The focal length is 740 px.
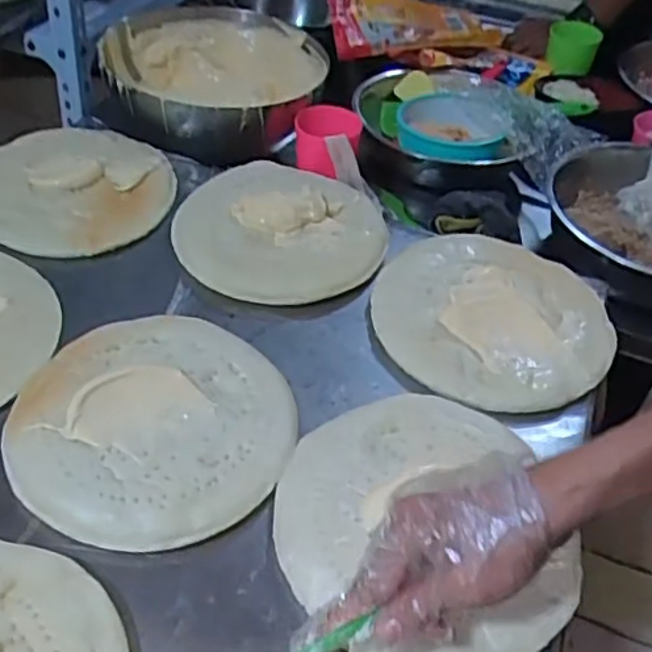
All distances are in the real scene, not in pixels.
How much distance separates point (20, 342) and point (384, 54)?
71.8 cm

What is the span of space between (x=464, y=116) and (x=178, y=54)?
0.395 meters

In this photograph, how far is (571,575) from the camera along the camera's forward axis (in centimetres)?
47.0

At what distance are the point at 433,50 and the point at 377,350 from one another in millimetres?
622

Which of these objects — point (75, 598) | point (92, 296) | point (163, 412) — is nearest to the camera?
point (75, 598)

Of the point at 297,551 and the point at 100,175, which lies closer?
the point at 297,551

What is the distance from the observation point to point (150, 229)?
2.380 feet

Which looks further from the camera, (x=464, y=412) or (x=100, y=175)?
(x=100, y=175)

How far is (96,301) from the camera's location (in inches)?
25.68

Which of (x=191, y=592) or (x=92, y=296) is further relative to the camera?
(x=92, y=296)

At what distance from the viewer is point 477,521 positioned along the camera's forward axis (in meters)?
0.373

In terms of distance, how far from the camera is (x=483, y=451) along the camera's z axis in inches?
21.29

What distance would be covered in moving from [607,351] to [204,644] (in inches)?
15.69

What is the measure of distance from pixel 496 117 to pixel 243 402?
1.818ft

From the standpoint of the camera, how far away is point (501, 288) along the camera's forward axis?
67.4 centimetres

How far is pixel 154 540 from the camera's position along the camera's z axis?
47.7 centimetres

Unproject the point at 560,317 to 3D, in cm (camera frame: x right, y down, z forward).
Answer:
(20.5, -0.8, 65.1)

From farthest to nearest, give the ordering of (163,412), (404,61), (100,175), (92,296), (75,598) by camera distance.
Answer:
(404,61) > (100,175) > (92,296) > (163,412) > (75,598)

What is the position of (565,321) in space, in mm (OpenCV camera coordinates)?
(208, -4, 649)

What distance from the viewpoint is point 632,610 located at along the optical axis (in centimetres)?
130.4

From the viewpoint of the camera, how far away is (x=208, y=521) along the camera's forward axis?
1.605 feet

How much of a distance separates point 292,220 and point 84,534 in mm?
353

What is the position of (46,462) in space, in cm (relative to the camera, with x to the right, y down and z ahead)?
(-18.9, 9.2, 50.2)
